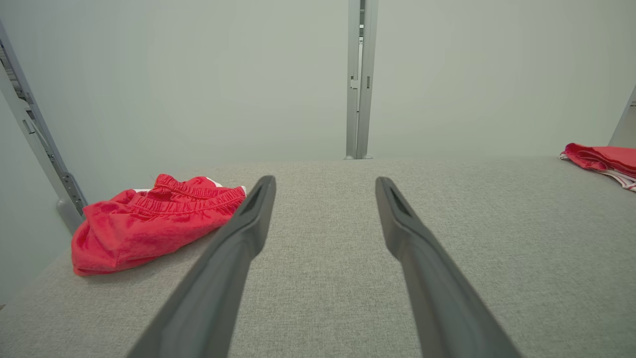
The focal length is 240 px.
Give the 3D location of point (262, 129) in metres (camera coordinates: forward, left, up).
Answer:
(0.802, 0.184, 0.138)

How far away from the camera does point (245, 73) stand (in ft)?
2.38

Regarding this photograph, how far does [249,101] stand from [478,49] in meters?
0.71

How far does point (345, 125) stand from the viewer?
31.61 inches

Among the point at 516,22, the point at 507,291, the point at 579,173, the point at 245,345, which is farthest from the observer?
the point at 516,22

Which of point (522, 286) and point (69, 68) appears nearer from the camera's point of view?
point (522, 286)

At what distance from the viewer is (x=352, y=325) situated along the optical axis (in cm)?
20.8

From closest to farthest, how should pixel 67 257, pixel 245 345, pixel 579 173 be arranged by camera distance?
pixel 245 345
pixel 67 257
pixel 579 173

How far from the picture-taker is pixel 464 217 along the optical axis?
317 millimetres

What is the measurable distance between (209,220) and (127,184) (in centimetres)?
82.6

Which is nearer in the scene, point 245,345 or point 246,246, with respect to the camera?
point 246,246

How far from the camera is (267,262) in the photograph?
268 millimetres

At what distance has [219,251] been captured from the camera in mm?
69

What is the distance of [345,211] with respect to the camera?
1.113 ft

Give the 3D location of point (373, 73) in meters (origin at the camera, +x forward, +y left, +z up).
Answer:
(0.734, -0.169, 0.296)

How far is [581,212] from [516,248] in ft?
0.51

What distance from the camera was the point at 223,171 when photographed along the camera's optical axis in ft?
1.58

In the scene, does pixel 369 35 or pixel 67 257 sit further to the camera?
pixel 369 35

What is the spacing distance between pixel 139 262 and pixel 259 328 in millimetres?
154

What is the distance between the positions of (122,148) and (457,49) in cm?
113.4

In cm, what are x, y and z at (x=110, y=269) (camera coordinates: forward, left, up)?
(23.9, 21.4, -10.3)

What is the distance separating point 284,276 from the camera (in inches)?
9.89

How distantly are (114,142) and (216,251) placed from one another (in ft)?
3.29
